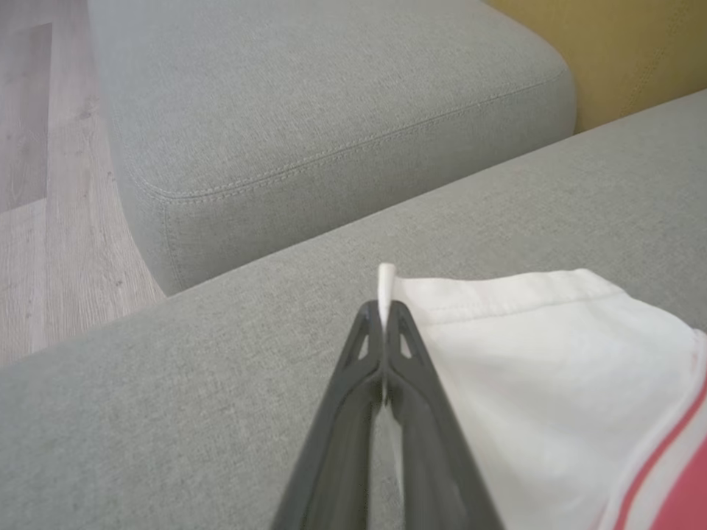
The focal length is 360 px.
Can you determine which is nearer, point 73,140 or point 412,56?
point 412,56

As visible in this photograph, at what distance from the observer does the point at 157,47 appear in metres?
0.449

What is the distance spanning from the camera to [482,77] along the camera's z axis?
0.396 metres

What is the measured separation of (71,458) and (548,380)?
21.3 cm

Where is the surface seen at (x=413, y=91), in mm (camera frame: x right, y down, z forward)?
(63, -180, 376)

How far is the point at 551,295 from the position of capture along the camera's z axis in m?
0.161

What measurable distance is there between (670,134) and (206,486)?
402 mm

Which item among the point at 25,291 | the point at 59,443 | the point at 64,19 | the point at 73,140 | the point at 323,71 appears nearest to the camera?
the point at 59,443

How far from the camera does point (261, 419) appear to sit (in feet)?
0.533

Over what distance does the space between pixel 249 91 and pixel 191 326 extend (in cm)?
26.6

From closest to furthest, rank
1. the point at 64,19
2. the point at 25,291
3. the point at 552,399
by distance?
1. the point at 552,399
2. the point at 25,291
3. the point at 64,19

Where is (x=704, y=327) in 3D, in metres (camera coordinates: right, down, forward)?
(0.176, 0.031, 0.161)

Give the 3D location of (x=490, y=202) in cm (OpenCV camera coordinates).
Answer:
(9.4, -4.3, 24.3)

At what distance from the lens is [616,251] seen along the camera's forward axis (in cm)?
19.7

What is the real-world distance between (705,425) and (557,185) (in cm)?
17.2

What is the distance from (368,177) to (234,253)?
0.488ft

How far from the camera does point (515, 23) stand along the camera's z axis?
483mm

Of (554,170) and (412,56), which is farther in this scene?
(412,56)

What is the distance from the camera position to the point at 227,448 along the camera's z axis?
156mm

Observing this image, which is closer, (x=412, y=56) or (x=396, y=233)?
(x=396, y=233)

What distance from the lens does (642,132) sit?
0.283 m

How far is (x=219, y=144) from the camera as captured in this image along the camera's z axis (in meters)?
0.341

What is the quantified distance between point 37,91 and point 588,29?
1.499 meters
